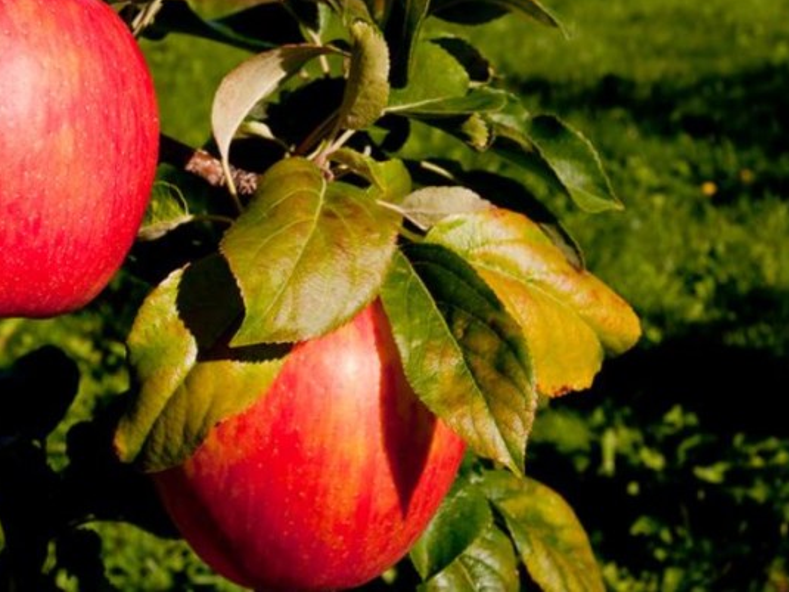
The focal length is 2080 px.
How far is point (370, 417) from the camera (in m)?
0.460
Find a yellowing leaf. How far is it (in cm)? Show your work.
Position in the image: (544, 296)
Edges: (465, 214), (600, 363)
Size in the image = sqrt((600 - 465)^2 + (363 - 214)^2) = 201 px
Actual size: about 4.7 cm
Depth = focal length * actual size / size in the image = 2080 * 4.7 / 201 = 48.6 cm
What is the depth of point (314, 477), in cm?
46.1
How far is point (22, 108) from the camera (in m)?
0.411
